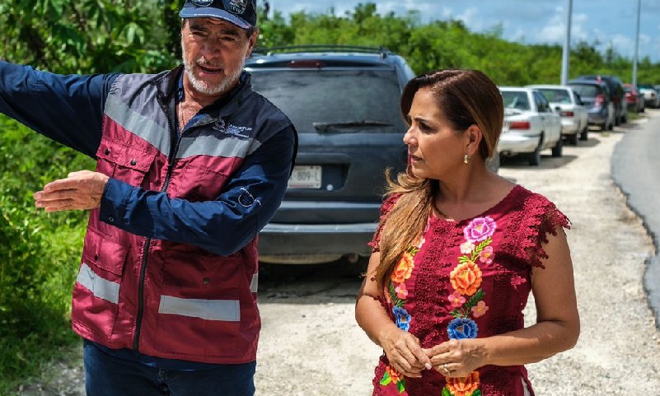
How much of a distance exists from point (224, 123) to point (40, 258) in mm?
3844

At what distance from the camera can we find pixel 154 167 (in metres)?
2.78

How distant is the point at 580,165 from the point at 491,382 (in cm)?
1805

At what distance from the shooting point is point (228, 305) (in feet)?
9.14

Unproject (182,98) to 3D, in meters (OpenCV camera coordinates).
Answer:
(-0.47, -0.32, 2.92)

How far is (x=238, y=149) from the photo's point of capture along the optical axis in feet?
9.08

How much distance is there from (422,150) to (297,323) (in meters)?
4.51

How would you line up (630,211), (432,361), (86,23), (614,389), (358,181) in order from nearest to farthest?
(432,361) < (614,389) < (358,181) < (86,23) < (630,211)

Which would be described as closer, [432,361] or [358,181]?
[432,361]

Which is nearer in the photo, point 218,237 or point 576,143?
point 218,237

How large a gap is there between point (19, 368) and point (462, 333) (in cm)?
369

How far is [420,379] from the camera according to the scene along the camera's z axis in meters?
2.51

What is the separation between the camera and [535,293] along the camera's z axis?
2518 millimetres

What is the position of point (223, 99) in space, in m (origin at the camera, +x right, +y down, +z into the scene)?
(-0.33, -0.31, 2.87)

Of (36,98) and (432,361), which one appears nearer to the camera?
(432,361)

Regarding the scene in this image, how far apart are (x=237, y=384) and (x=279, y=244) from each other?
176 inches

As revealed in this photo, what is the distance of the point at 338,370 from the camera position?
5.93 metres

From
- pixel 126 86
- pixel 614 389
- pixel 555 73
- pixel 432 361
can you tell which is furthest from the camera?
pixel 555 73

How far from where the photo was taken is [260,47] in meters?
10.5

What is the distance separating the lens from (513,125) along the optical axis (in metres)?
18.9

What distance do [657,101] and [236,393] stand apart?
6345cm

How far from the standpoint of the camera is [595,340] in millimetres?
6671

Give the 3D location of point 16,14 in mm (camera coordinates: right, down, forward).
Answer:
(-3050, -1789, 8897)
